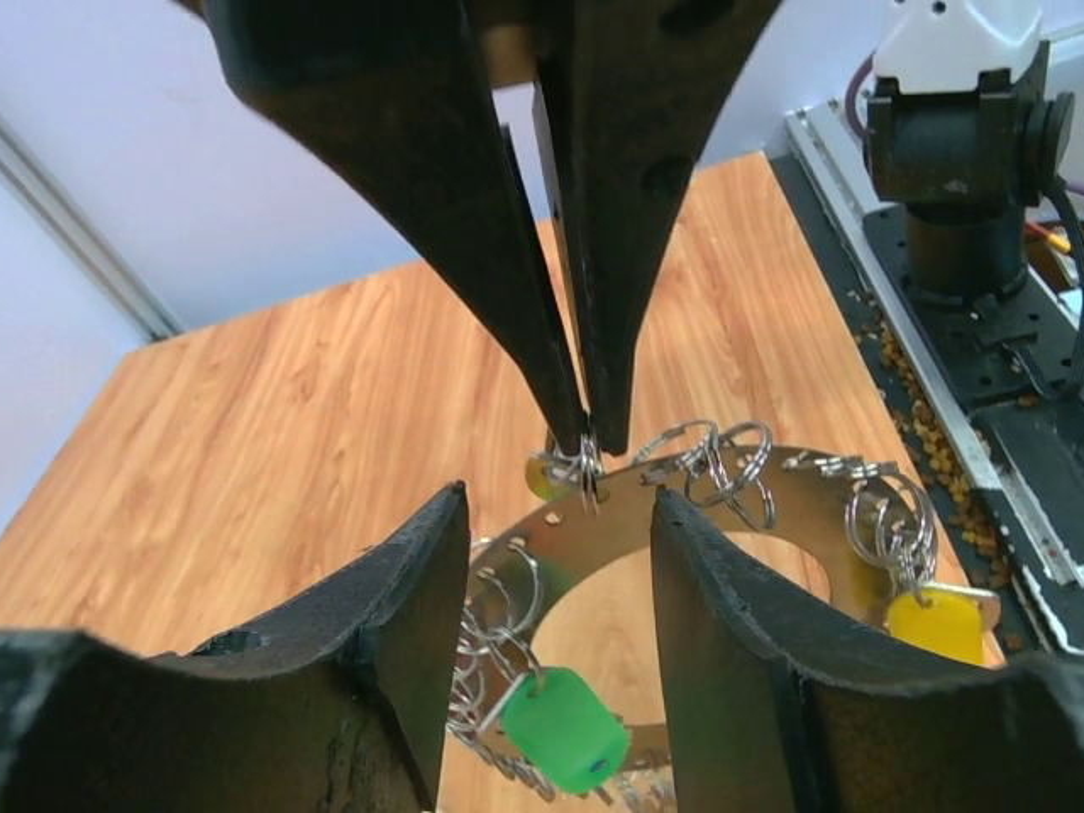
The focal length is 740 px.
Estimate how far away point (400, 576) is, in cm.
9.5
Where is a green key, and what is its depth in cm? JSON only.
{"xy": [563, 727], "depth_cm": 17.3}
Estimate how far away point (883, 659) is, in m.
0.072
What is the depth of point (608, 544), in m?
0.171
